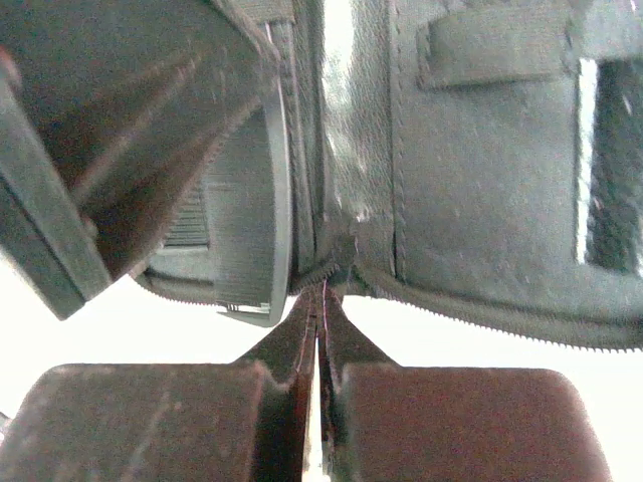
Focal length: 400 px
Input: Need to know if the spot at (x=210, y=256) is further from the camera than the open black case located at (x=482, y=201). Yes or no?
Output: yes
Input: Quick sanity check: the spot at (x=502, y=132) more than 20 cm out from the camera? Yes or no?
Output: no
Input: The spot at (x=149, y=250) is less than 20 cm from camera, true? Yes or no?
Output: yes
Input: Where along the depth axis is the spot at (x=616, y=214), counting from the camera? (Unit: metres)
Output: 0.100
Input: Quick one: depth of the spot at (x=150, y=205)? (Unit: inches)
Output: 3.2
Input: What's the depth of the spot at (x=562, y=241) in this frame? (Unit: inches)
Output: 4.3
